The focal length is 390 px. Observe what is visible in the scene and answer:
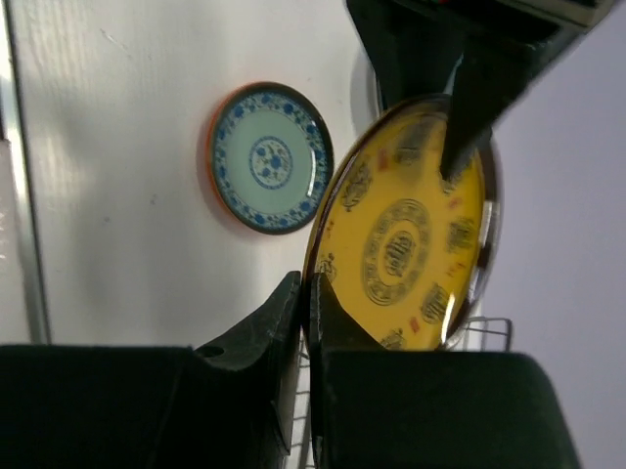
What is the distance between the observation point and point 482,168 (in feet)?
0.691

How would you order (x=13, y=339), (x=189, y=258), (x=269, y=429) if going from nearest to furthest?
(x=269, y=429), (x=13, y=339), (x=189, y=258)

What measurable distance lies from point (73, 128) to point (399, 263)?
259mm

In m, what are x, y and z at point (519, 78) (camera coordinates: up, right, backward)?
(0.042, 0.054, -0.104)

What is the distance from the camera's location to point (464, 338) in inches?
28.20

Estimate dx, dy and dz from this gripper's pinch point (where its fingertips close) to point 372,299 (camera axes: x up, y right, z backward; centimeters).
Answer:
(-1.2, 2.9, -2.9)

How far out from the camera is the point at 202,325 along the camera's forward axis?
365 mm

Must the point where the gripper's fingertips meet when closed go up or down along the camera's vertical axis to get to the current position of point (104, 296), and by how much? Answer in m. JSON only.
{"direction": "down", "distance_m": 0.033}

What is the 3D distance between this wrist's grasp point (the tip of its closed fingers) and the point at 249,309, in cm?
26.6

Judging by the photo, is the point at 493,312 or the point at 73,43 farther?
the point at 493,312

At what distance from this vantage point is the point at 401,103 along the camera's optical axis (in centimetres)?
16.1

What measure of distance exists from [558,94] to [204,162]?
59.1 cm

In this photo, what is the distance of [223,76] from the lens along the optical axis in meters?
0.359

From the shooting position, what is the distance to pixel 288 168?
0.409 metres

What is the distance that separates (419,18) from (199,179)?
0.260 meters

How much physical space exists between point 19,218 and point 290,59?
0.946 feet

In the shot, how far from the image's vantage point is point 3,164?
257 millimetres

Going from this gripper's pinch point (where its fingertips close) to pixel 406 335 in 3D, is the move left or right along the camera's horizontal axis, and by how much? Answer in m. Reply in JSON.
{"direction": "right", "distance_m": 0.049}

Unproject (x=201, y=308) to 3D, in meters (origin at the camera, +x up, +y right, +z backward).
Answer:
(-0.072, -0.113, -0.363)

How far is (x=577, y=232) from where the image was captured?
62.6 cm

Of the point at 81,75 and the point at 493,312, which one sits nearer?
the point at 81,75

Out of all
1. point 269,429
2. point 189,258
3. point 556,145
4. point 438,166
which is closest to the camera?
point 269,429

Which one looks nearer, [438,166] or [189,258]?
[438,166]

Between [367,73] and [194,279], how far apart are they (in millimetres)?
331

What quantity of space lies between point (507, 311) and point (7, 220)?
75.2 centimetres

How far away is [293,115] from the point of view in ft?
1.328

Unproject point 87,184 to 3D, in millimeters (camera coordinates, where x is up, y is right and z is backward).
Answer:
(37, -180, -292)
